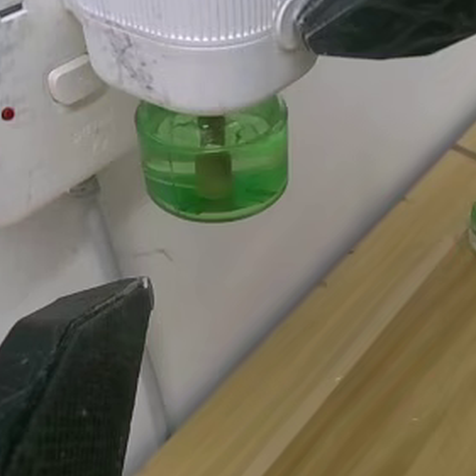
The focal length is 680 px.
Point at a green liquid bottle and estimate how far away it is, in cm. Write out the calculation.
Position in the image: (212, 166)
Endpoints: (143, 163), (286, 157)
Apparent size = √((286 - 143)² + (163 - 157)²) = 143 px
Physical size ≈ 3.8 cm
Depth = focal length × physical size / apparent size = 680 × 3.8 / 143 = 18.1 cm
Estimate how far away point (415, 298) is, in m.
0.390
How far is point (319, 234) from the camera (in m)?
0.396
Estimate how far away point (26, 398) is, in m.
0.066
